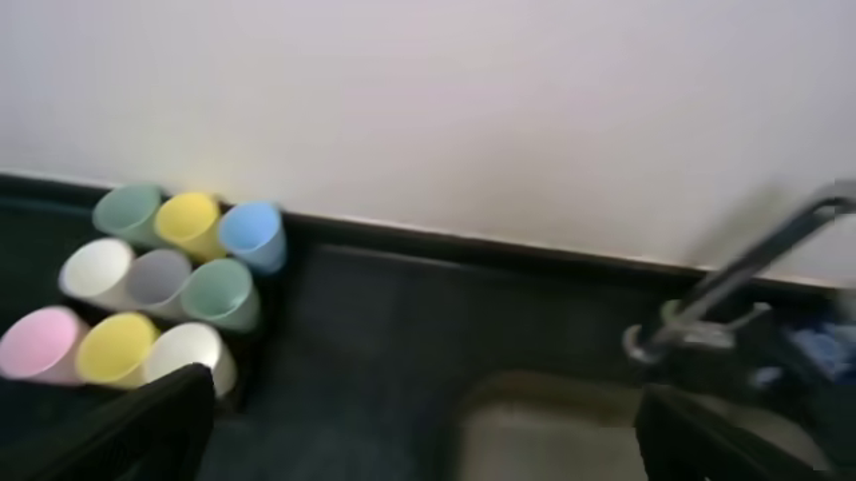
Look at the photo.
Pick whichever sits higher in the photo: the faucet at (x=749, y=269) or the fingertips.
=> The faucet at (x=749, y=269).
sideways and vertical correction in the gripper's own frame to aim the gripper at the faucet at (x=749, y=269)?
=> 29.8 cm right / 13.7 cm down.
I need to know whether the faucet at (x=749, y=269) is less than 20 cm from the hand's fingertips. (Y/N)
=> N.
